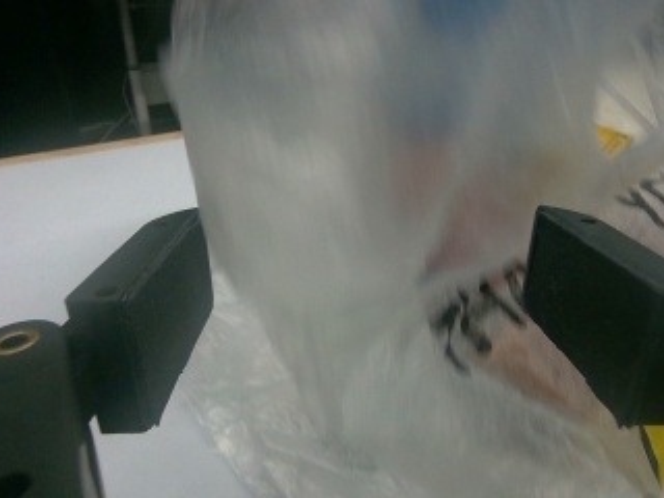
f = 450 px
The distance from the camera to pixel x=13, y=119 is 156.2 cm.
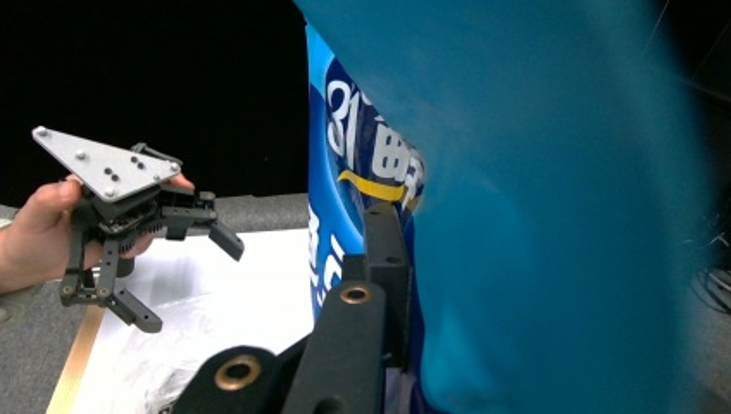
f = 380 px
The distance from the camera to pixel x=147, y=378 is 30.1 cm.
